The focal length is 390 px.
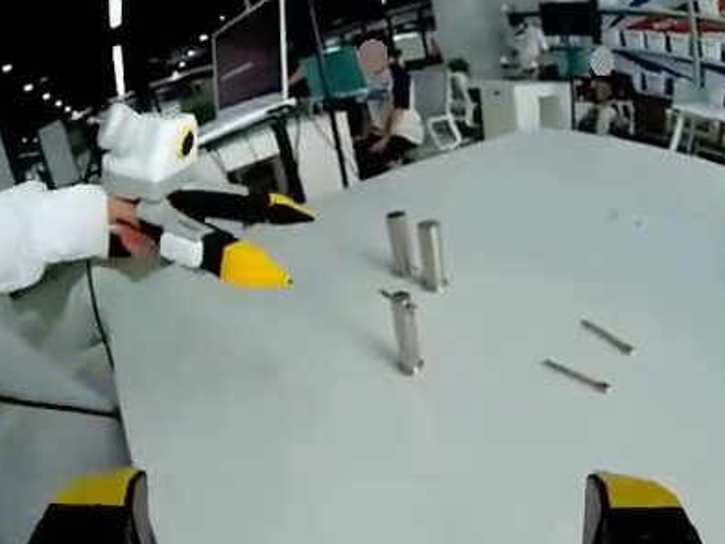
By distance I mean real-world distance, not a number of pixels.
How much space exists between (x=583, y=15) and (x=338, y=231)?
4055 millimetres

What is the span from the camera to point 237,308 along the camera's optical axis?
400 millimetres

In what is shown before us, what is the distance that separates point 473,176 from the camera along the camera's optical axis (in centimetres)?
66.7

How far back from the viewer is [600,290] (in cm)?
31.7

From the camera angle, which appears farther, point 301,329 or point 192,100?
point 192,100

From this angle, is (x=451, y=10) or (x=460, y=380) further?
(x=451, y=10)

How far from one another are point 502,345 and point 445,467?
0.376 feet

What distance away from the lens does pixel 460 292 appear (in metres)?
0.356

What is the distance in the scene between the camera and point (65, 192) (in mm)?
253

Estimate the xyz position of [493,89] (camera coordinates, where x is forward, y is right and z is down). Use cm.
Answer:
(312.7, 117.6, -165.4)

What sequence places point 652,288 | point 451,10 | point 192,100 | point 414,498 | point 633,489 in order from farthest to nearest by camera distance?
point 451,10 → point 192,100 → point 652,288 → point 414,498 → point 633,489

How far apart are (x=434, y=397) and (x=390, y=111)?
2343mm

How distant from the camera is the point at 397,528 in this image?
6.75 inches

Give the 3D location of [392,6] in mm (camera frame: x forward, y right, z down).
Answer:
(4748, 463, -3870)

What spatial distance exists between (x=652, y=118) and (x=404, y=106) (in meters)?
3.328

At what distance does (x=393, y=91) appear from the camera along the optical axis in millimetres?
2280

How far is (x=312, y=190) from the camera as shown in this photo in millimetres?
2227

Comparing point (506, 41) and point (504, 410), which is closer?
point (504, 410)

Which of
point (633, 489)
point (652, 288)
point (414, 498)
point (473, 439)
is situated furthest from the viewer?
point (652, 288)

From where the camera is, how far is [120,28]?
3.231m

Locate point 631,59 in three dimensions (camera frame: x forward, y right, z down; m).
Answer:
(3.570, 3.414, -2.778)

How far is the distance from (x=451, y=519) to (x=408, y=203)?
1.562 ft

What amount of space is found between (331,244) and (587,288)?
0.310 meters
